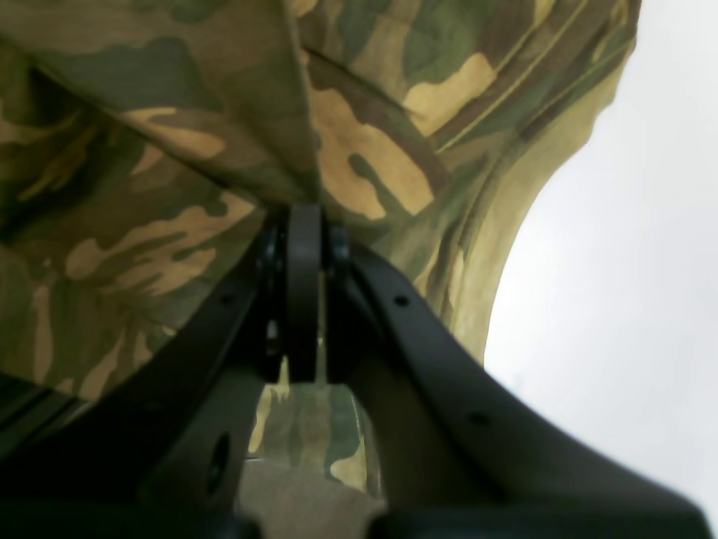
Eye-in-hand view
The camera is separated from the spot at pixel (509, 283) by 191 millimeters.
The distance between the lens and the spot at pixel (363, 53) is 141 millimeters.
The vector from the spot at pixel (661, 47) to the spot at pixel (363, 53) has a length of 114 millimeters.
Along the camera's viewing axis, the spot at pixel (468, 177) is 156 millimeters out.
Seen from the camera, the spot at pixel (509, 91) lies at a depth of 147 millimeters.
Looking through the camera, the spot at pixel (223, 187) is about 175 millimeters away.
Given the spot at pixel (664, 429) and the spot at pixel (661, 47), the farther one from the lens is the spot at pixel (664, 429).
